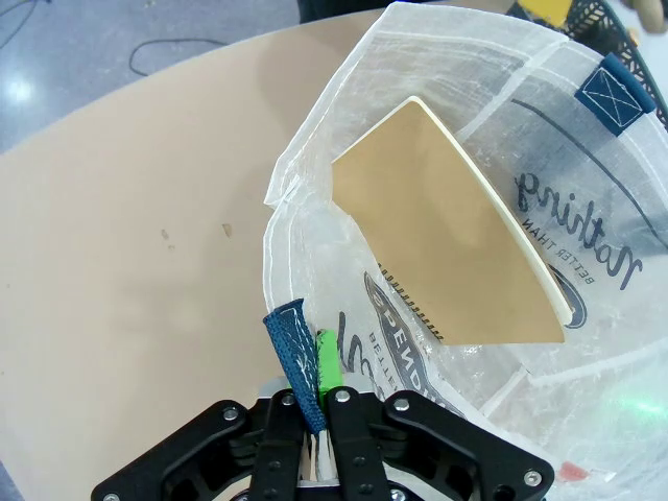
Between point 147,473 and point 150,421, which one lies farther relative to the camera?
point 150,421

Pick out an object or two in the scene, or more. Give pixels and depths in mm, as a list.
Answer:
- navy strap handle (289, 340): 118 mm

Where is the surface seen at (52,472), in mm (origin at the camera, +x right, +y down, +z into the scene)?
(-303, 212, 270)

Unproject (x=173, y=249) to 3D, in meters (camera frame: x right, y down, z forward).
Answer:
(-0.154, -0.018, 0.322)

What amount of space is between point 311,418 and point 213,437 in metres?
0.029

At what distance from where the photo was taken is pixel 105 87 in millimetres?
1157

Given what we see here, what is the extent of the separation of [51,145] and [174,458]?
387 mm

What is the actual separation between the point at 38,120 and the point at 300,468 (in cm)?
170.8

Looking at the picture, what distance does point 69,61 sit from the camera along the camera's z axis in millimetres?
1124

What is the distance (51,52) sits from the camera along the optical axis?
1.105m

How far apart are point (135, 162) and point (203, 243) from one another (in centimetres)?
11.1

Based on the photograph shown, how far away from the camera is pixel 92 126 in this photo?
1.025 feet

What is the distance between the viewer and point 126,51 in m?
1.179

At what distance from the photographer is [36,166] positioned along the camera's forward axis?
0.295 meters

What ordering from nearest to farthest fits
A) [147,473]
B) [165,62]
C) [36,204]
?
[147,473] → [36,204] → [165,62]

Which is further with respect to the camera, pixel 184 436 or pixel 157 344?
pixel 157 344

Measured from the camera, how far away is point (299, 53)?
363 millimetres

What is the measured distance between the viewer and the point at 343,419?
0.098 meters
